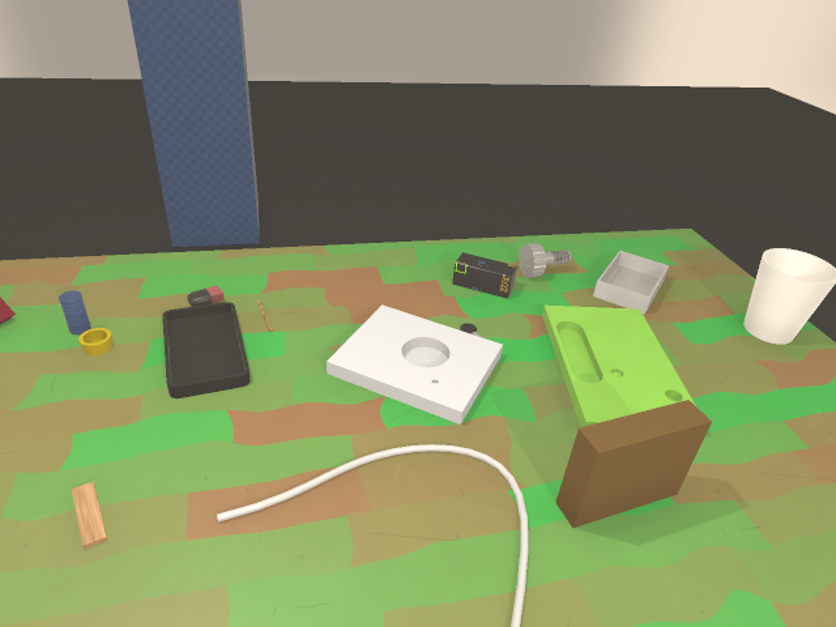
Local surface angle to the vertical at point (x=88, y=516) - 90°
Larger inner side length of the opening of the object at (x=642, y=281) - 10.3 cm
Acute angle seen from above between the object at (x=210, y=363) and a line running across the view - 69°
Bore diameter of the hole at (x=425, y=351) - 5.5 cm
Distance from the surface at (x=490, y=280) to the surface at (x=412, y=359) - 18.8 cm
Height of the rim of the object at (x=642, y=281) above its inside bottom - 2.3 cm
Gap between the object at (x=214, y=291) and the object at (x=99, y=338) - 9.8 cm
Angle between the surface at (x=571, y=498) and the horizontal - 90°
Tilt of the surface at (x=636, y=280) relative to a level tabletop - 0°
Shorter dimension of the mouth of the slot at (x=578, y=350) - 3.4 cm
